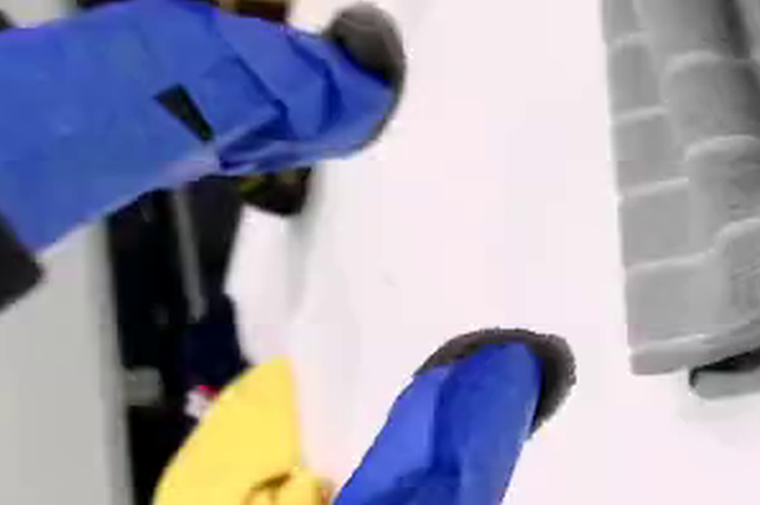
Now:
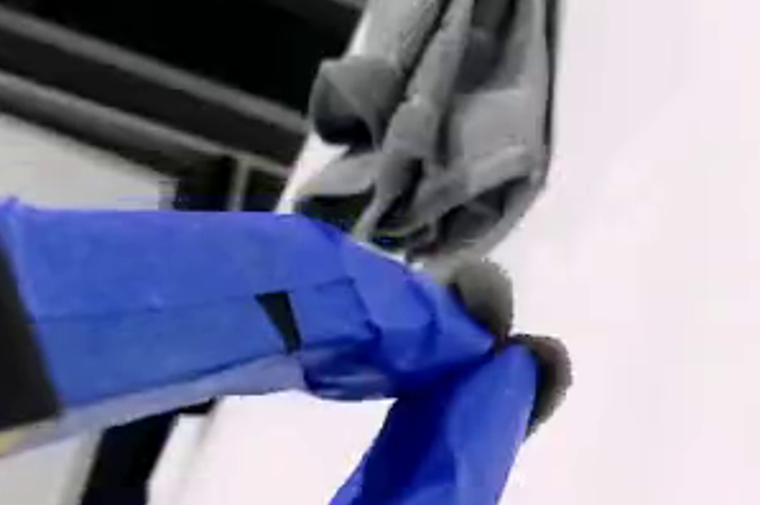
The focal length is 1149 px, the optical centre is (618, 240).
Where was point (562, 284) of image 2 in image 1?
out of view
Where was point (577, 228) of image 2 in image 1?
out of view
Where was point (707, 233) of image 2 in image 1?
out of view
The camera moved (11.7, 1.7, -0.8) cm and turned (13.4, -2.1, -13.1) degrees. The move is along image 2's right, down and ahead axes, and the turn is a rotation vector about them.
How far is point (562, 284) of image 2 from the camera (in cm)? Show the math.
Same point in image 1: out of view, so can't triangulate
Estimated depth ≈ 28.4 cm
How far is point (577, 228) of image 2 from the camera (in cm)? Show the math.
Same point in image 1: out of view, so can't triangulate
Estimated depth ≈ 28.4 cm
